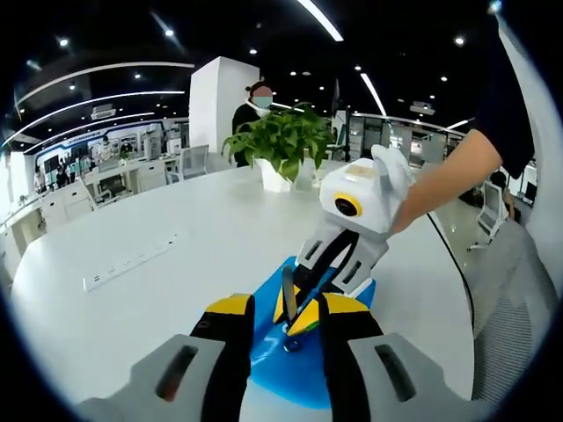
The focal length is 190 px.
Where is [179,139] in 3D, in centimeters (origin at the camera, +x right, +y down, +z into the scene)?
(-194.2, -134.1, 284.9)

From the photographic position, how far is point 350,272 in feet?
0.536

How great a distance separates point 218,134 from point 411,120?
5366 millimetres

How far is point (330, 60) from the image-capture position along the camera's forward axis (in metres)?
2.649

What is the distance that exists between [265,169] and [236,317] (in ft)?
2.139

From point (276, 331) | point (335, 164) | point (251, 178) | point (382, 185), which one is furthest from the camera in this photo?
point (335, 164)

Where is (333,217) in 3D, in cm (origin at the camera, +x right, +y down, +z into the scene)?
(5.1, 0.6, 18.9)

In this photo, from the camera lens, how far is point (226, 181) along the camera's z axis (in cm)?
87.6

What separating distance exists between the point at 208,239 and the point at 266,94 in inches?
58.20

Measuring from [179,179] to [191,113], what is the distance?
5.902ft

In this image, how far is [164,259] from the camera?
0.977ft

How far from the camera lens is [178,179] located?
2142 mm

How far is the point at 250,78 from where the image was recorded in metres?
2.904

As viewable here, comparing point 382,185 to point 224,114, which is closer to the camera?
point 382,185

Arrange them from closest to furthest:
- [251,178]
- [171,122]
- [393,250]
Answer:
[393,250] → [251,178] → [171,122]

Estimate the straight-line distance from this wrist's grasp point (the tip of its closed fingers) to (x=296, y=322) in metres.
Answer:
0.059

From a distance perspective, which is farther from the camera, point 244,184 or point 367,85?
point 367,85

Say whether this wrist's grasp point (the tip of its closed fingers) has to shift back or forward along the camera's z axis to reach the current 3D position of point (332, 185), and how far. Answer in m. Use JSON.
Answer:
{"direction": "forward", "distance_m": 0.040}

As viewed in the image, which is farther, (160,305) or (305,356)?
(160,305)

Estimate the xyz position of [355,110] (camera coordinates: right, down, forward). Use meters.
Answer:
(2.168, -3.117, 4.793)

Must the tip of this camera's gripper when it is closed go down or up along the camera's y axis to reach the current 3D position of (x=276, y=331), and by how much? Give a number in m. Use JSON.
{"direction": "down", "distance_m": 0.083}

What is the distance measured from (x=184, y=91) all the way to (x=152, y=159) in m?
2.636

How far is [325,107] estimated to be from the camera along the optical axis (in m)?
4.584

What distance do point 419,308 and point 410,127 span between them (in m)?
6.084

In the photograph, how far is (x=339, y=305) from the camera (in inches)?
3.60

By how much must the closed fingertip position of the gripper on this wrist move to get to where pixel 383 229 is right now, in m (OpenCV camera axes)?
(0.083, -0.043, 0.033)

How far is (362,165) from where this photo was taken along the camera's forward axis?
0.501 feet
